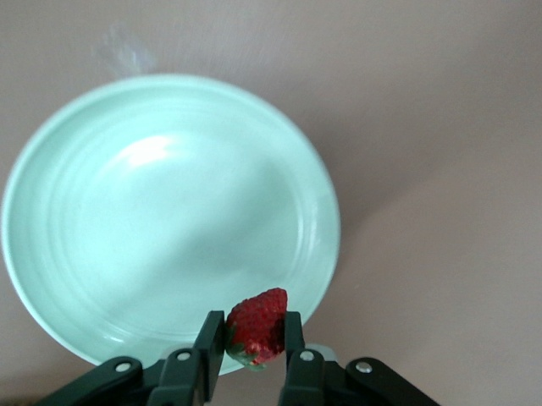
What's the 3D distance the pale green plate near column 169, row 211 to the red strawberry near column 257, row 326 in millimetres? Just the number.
102
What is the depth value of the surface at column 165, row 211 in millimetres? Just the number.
214
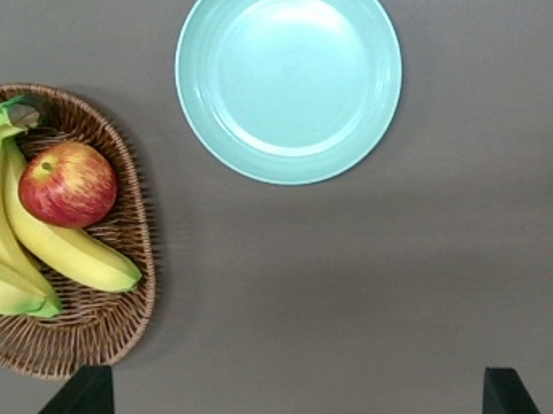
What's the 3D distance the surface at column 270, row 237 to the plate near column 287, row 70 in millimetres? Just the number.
158
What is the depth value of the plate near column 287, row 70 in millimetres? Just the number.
549
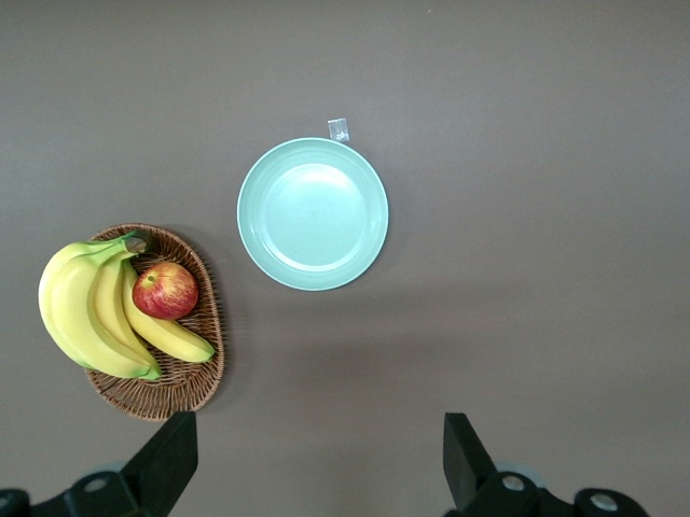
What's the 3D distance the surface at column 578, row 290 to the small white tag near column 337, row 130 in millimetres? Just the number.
384
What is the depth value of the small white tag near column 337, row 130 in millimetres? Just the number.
543
